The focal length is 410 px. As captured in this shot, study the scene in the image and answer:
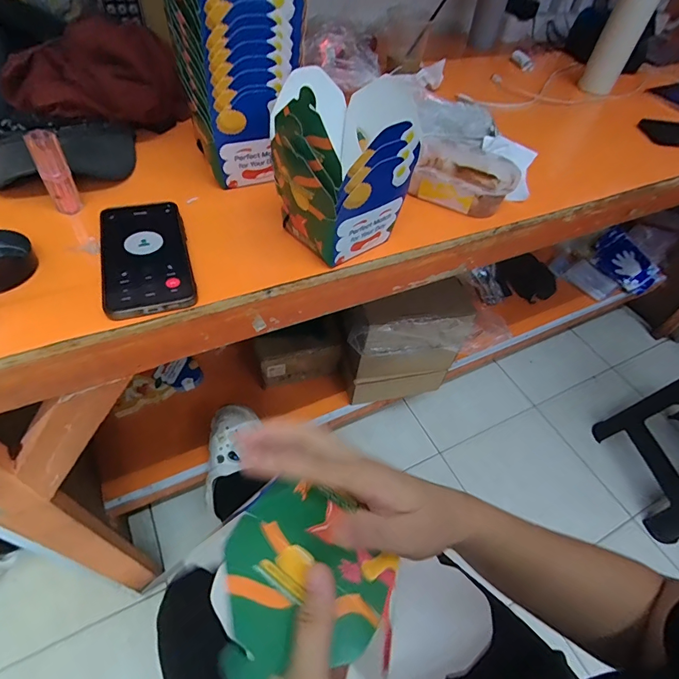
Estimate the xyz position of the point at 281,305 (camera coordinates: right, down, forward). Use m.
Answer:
(-0.062, -0.036, 0.441)

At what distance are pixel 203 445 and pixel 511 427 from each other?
0.929 meters

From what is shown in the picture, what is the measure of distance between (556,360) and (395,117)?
131.8 cm

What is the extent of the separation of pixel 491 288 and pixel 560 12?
730 mm

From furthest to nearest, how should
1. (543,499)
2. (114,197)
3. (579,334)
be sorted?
1. (579,334)
2. (543,499)
3. (114,197)

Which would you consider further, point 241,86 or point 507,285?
point 507,285

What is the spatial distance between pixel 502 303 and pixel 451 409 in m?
0.402

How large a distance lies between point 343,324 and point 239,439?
0.377m

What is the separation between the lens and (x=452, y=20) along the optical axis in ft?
3.328

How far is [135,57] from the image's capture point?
0.513m

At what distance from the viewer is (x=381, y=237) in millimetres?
455

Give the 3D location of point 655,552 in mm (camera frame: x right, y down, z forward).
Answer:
(846, 572, 1098)

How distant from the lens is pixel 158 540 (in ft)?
3.301

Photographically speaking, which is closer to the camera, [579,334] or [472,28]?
[472,28]

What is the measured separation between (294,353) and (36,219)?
2.253 ft

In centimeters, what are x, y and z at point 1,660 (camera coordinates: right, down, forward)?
(-68.7, 65.2, 83.3)

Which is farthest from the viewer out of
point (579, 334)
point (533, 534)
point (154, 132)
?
point (579, 334)

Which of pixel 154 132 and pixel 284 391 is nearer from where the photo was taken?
pixel 154 132

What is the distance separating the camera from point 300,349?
1.076m

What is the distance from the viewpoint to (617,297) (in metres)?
1.401

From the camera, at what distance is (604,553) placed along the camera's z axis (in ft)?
1.093

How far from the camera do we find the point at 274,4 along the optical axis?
0.374 metres

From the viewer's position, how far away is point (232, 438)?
35.89 inches
